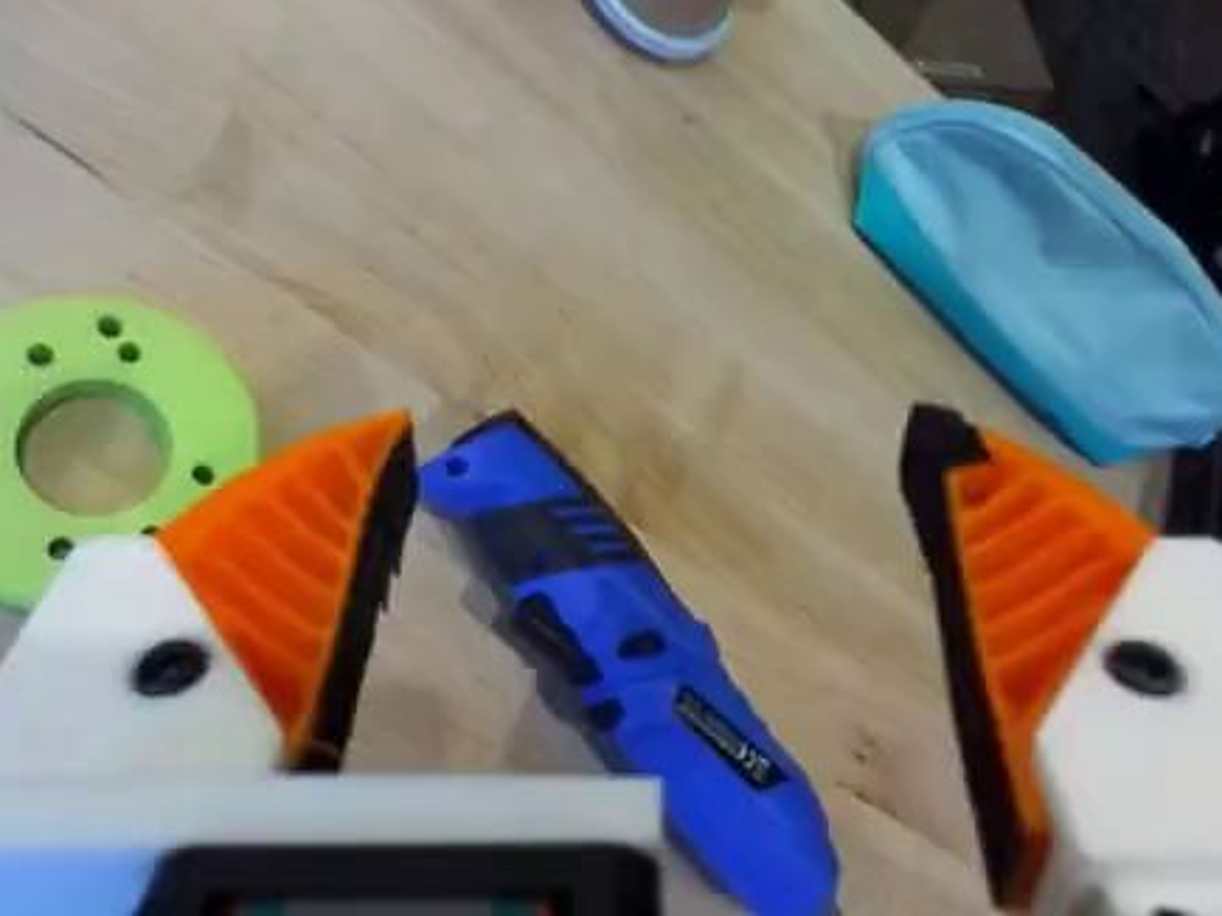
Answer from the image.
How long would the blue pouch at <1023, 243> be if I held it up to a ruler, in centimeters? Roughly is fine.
23 cm.
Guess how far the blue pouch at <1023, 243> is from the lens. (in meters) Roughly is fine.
0.47 m.
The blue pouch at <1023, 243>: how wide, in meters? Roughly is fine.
0.10 m.
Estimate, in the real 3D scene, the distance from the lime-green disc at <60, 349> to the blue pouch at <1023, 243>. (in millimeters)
393 mm.
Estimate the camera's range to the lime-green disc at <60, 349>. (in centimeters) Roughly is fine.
28 cm.
